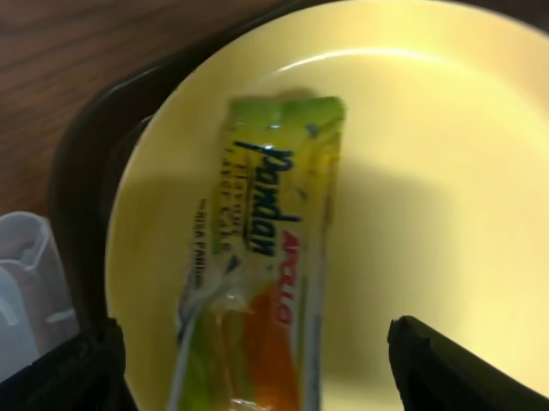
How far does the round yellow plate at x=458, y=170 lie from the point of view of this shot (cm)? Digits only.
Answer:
14.2
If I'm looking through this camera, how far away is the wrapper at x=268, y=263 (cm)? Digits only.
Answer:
12.2
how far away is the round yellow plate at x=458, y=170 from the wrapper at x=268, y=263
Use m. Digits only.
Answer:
0.080
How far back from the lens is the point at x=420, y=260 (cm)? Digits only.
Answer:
13.7
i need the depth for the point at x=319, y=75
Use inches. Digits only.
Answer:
5.6
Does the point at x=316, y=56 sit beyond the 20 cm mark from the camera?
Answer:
No.
